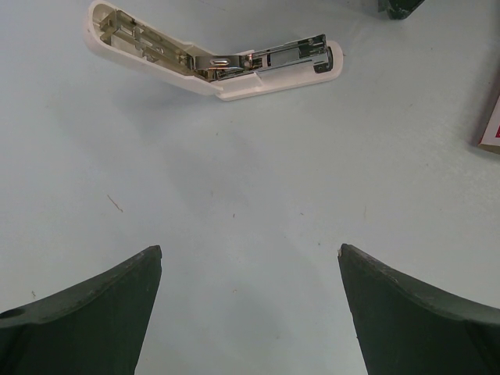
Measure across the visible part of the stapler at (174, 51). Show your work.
Actual span ≈ 16.9 cm
Endpoints: (84, 38), (336, 77)
Span in the image = √((336 − 84)² + (77 − 38)²) = 255 px
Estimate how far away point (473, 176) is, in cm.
20.1
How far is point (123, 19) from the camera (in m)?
0.179
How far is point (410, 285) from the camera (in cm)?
9.2
